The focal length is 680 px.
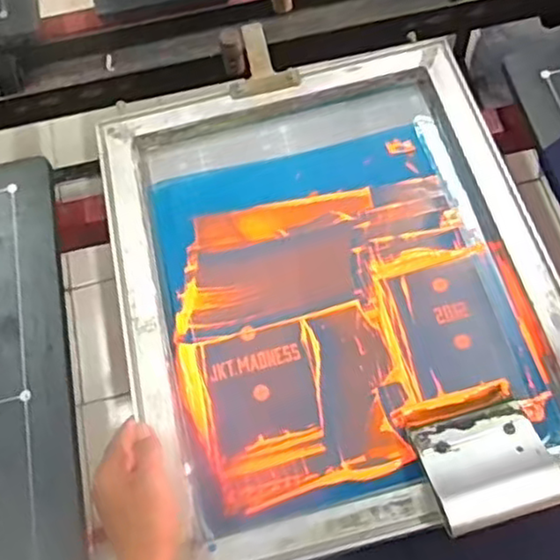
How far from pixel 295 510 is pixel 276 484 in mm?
28

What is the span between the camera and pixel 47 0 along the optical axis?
0.90 m

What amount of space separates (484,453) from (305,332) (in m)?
0.20

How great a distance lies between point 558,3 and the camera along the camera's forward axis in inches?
32.77

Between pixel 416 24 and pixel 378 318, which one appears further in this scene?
pixel 416 24

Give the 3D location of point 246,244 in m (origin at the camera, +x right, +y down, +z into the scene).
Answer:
(-0.036, -0.038, 0.720)

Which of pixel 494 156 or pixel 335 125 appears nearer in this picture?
pixel 494 156

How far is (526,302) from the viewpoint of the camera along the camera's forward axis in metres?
0.64

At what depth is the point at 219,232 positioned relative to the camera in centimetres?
73.0

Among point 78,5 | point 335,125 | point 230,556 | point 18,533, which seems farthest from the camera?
point 78,5

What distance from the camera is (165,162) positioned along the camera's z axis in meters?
0.79

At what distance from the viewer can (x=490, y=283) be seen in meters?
0.66

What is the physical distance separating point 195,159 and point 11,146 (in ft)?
3.74

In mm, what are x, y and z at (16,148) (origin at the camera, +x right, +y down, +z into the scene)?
(-667, -333, 1750)

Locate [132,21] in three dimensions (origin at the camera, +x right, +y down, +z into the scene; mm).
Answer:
(-188, -330, 882)

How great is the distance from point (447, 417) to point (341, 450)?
99 mm

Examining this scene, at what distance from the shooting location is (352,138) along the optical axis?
2.573 ft

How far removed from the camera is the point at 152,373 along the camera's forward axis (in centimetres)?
63.3

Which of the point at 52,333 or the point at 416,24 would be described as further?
the point at 416,24

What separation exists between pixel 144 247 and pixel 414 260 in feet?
0.91

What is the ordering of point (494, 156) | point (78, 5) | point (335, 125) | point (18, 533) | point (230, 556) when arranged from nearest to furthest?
point (230, 556), point (18, 533), point (494, 156), point (335, 125), point (78, 5)

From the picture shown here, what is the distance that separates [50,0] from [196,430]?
0.62 metres

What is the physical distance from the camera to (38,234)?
0.76m
